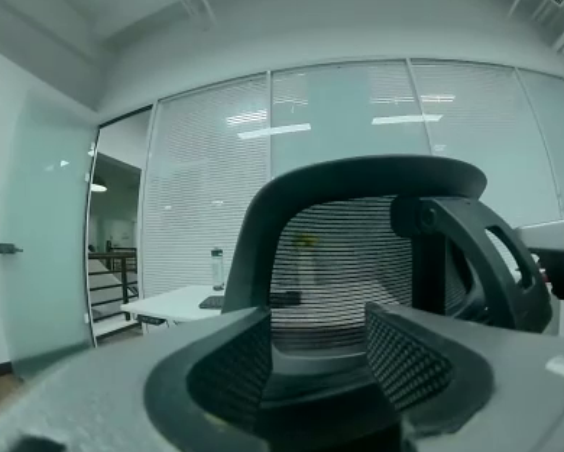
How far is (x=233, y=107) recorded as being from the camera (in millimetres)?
1498

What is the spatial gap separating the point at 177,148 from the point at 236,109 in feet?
1.83

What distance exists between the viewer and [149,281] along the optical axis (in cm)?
158.9

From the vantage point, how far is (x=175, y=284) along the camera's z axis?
1527 millimetres

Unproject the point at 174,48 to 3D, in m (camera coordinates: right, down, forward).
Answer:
(-1.151, -1.739, 1.711)

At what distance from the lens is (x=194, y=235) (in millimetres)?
1508

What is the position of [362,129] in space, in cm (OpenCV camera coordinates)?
(51.5, -62.6, 126.8)

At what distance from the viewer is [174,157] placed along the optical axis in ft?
5.23

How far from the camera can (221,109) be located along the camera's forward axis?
1522 millimetres

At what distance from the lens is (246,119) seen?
1.47 meters

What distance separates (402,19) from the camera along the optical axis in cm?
119.4

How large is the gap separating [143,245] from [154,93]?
1376 millimetres

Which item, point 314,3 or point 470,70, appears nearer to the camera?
point 470,70

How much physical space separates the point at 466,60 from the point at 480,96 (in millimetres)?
352

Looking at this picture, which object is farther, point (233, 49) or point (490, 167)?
point (233, 49)

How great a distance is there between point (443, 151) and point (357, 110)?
0.63 metres

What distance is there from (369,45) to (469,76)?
32.66 inches

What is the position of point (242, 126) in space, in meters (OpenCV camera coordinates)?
(-0.298, -0.704, 1.469)

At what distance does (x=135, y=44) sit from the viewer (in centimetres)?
189.6

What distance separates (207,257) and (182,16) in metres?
2.54

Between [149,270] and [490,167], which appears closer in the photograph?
[490,167]
